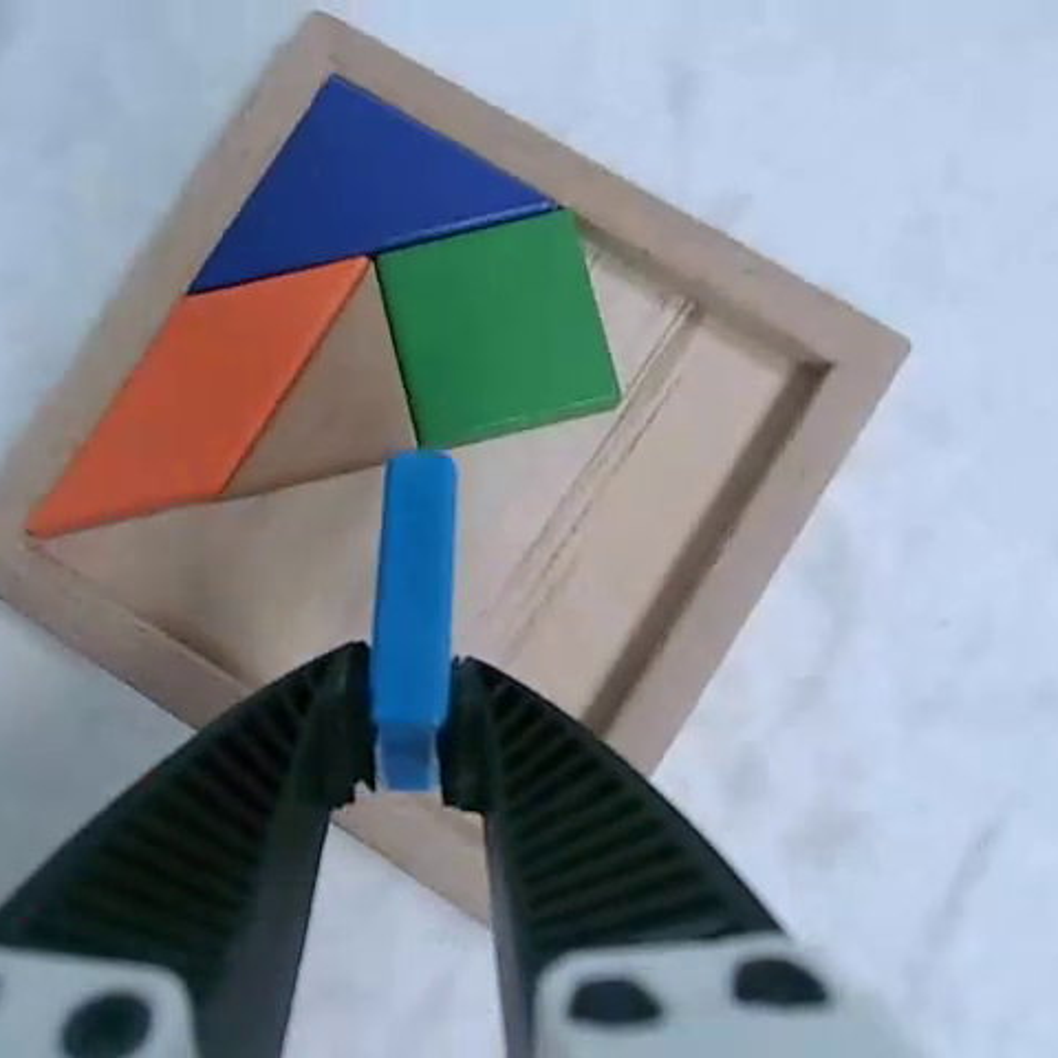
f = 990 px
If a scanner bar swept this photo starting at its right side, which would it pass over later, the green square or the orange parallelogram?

The orange parallelogram.

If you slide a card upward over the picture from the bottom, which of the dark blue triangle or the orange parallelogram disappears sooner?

The orange parallelogram.

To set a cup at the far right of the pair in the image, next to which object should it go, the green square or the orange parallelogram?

The green square.

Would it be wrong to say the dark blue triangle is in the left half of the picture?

No.

